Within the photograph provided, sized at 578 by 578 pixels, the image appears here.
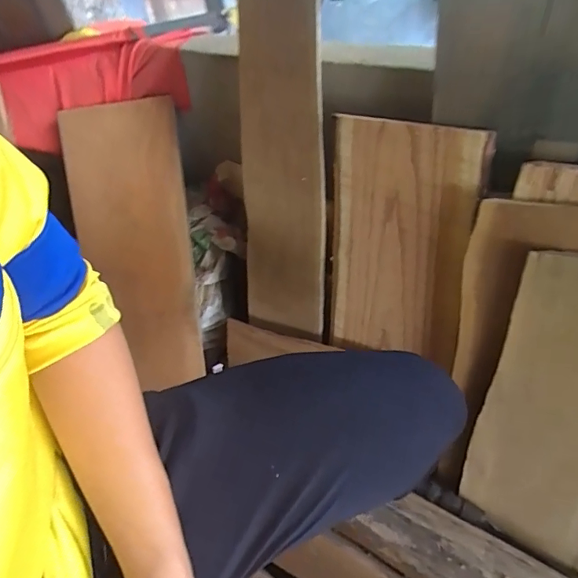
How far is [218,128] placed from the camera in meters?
0.919

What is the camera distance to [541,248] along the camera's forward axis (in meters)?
0.534

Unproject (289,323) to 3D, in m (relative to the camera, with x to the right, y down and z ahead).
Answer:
(0.001, 0.067, 0.866)

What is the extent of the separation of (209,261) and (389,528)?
2.024 ft

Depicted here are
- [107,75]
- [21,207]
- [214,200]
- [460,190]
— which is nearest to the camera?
[21,207]

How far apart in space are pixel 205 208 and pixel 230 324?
28.3cm

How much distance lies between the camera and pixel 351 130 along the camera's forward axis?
642mm

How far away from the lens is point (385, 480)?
1.483 feet

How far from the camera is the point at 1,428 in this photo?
219mm

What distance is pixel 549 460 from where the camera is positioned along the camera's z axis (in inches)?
24.37

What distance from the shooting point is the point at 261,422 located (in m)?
0.430

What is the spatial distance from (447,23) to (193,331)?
686 mm

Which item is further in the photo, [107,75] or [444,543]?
[107,75]

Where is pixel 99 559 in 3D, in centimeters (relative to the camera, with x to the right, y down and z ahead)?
(-15.1, 21.6, 36.2)

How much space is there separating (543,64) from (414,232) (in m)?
0.312

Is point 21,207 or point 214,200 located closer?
point 21,207

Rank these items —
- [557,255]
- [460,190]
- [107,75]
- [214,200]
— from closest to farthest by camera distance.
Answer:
1. [557,255]
2. [460,190]
3. [107,75]
4. [214,200]

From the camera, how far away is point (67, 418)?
13.43 inches

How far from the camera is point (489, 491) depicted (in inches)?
27.04

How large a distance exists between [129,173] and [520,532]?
3.150ft

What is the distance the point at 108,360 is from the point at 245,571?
220 mm

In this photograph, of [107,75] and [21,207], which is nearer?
[21,207]

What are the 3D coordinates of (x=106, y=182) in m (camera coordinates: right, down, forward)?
(-0.385, -0.225, 0.955)
